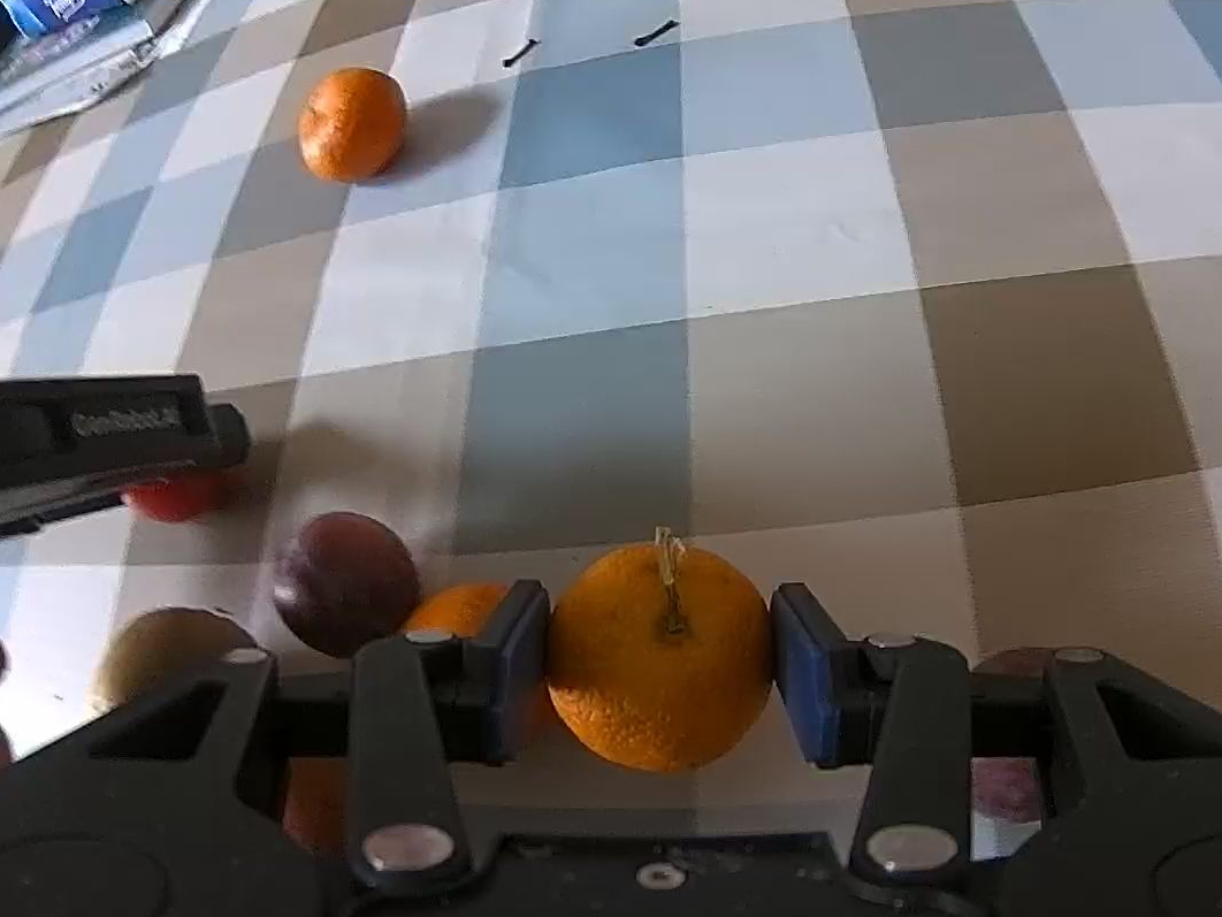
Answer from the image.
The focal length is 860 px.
The orange located at (658,669): how wide? Round it. Answer: 4 centimeters
Between the orange located at (658,669) and the checked cloth, which is nearer the lens? Answer: The orange
